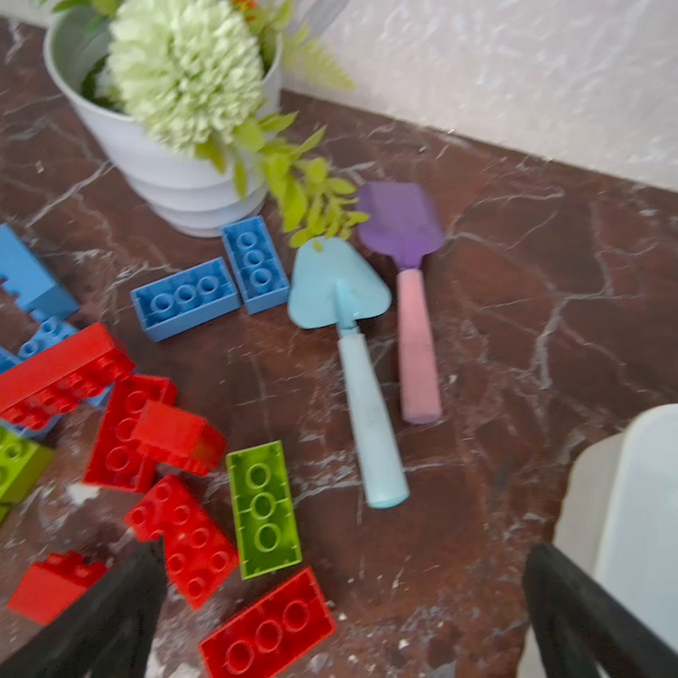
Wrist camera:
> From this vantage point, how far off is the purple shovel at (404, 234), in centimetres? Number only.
29.4
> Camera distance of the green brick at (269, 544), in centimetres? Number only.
21.7
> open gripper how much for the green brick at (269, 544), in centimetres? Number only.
3.3
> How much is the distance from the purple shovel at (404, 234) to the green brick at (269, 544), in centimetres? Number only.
22.0
